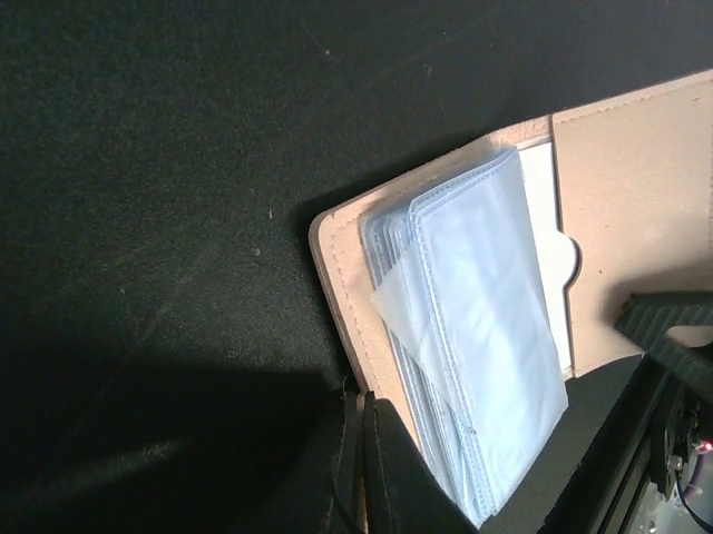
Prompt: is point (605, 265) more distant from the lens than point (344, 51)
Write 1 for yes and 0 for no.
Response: 1

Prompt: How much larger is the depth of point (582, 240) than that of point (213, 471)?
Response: It's 7.8 cm farther away.

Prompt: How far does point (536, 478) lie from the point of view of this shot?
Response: 17.6 cm from the camera.

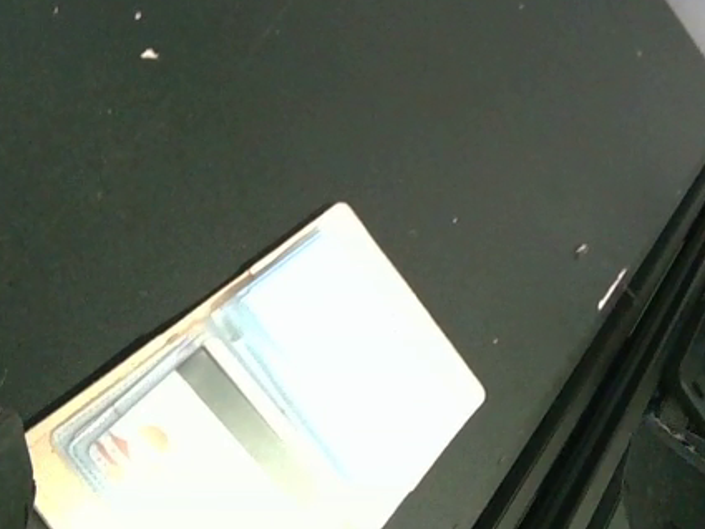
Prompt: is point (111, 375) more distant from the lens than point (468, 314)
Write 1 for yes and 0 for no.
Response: 0

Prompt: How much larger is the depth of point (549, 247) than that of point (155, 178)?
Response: It's 12.2 cm farther away.

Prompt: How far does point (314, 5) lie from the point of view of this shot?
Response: 31.2 cm from the camera.

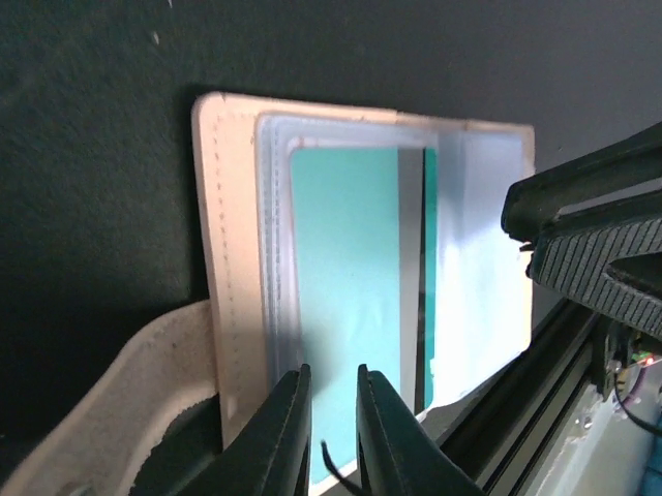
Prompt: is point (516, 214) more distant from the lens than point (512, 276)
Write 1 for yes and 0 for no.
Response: 0

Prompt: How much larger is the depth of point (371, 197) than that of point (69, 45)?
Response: It's 4.6 cm farther away.

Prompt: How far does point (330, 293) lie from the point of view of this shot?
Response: 10.4 cm from the camera.

